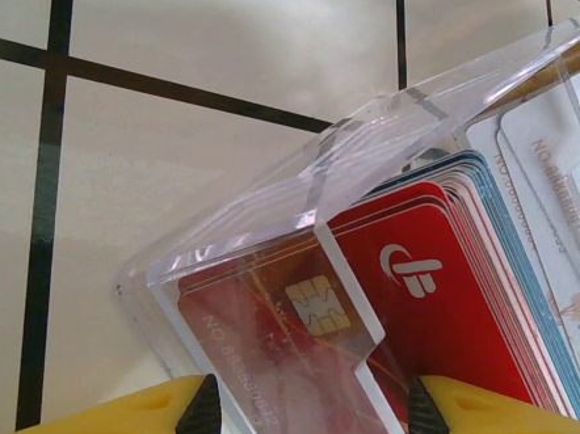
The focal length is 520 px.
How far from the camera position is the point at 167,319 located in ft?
0.360

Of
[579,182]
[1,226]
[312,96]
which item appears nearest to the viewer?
[1,226]

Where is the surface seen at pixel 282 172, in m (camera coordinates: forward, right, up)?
(0.129, -0.002, 0.011)

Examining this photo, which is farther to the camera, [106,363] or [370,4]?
[370,4]

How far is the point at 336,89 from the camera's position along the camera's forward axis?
0.478 feet

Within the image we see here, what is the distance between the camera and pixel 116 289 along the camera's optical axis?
0.104 m

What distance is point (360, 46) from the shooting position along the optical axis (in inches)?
6.05

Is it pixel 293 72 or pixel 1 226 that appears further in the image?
pixel 293 72

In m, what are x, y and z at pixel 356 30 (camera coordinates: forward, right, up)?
(0.153, 0.020, 0.056)

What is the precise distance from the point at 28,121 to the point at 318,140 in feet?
0.232

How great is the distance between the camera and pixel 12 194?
0.096 metres

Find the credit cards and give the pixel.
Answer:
[438,287]

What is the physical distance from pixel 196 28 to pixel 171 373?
78mm

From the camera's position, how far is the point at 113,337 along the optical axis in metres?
0.103

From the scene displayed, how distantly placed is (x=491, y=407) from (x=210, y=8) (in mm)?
105

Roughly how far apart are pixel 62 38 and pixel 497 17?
0.548 feet

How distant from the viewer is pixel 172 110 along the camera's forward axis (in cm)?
11.6

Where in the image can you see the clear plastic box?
[281, 209]

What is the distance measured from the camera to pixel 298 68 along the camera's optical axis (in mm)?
139
